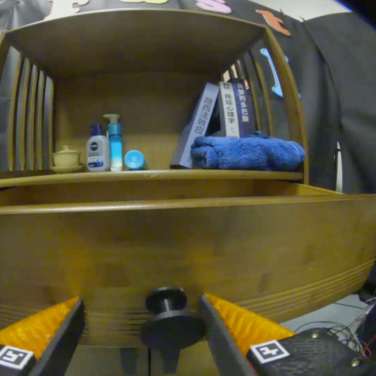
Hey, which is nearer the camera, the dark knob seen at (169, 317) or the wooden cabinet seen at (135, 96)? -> The dark knob is nearer.
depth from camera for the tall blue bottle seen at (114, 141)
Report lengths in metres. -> Around 0.559m.
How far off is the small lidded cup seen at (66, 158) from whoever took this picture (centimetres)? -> Somewhere near 50.5cm.
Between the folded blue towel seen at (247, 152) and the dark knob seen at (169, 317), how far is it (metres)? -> About 0.283m apart.
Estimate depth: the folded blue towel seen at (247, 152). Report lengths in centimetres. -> Roughly 33.0cm.
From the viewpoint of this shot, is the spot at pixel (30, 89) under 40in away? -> Yep
